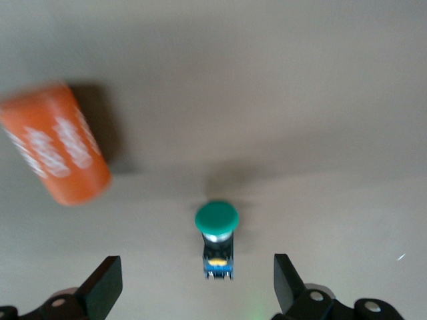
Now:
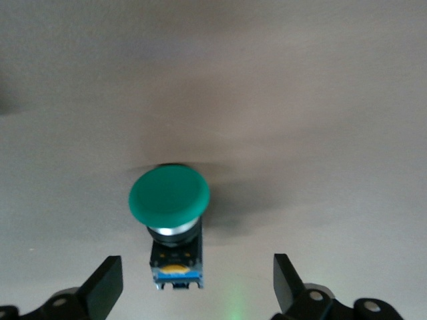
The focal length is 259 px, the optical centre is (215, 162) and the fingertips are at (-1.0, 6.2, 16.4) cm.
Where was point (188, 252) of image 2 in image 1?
[225, 252]
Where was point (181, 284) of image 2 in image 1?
[219, 274]
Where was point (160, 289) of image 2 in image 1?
[206, 277]
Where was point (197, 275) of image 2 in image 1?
[229, 269]
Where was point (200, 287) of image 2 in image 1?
[231, 279]
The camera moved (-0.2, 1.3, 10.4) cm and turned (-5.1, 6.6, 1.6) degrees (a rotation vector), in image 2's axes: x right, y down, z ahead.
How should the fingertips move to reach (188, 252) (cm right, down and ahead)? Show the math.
In image 1: (225, 252)
Lens distortion: small
Without the rotation = (225, 252) rotated by (5.1, -6.6, -1.6) degrees = (197, 227)
Parallax in y = 227 - 252 = -25 px
Pixels from centre = 227 - 162 = 65 px
Depth = (focal length * move down - pixels from centre * move ahead) / parallax = (259 * 1.3 - 65 * 10.4) / (-25) = (336.7 - 676) / (-25) = -339.3 / (-25) = 13.6 cm
Right of the camera = (x - centre x) * depth / focal length = (188 - 215) * 13.6 / 259 = -1.4 cm
Down from the camera = (y - centre y) * depth / focal length = (252 - 162) * 13.6 / 259 = 4.7 cm
From the fingertips = (right, down, depth) - fingertips = (-1.4, 4.7, 13.6) - (-1.0, 6.2, 16.4) = (-0.4, -1.5, -2.8) cm
Between the fingers? maybe
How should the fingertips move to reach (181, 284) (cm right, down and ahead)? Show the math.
In image 1: (219, 274)
Lens distortion: small
Without the rotation = (219, 274) rotated by (5.1, -6.6, -1.6) degrees = (192, 248)
Parallax in y = 248 - 284 = -36 px
Pixels from centre = 248 - 162 = 86 px
Depth = (focal length * move down - pixels from centre * move ahead) / parallax = (259 * 1.3 - 86 * 10.4) / (-36) = (336.7 - 894.4) / (-36) = -557.7 / (-36) = 15.5 cm
Right of the camera = (x - centre x) * depth / focal length = (181 - 215) * 15.5 / 259 = -2.0 cm
Down from the camera = (y - centre y) * depth / focal length = (284 - 162) * 15.5 / 259 = 7.3 cm
From the fingertips = (right, down, depth) - fingertips = (-2.0, 7.3, 15.5) - (-1.0, 6.2, 16.4) = (-1.0, 1.1, -0.9) cm
Between the fingers? yes
